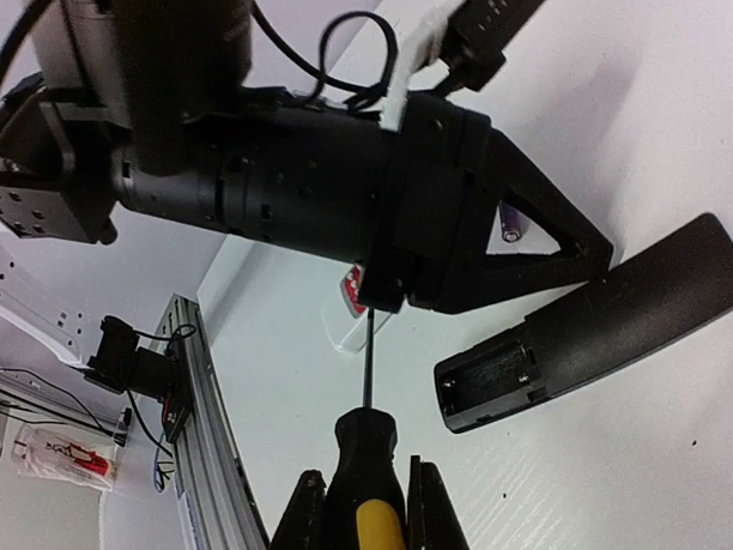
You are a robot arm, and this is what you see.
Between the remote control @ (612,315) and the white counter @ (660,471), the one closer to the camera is the white counter.
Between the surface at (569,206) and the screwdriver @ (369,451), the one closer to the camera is the screwdriver @ (369,451).
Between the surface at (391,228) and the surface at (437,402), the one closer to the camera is the surface at (391,228).
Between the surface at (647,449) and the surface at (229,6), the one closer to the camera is the surface at (229,6).
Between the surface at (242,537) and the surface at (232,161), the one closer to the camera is the surface at (232,161).
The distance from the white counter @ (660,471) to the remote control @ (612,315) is 6.4 cm.
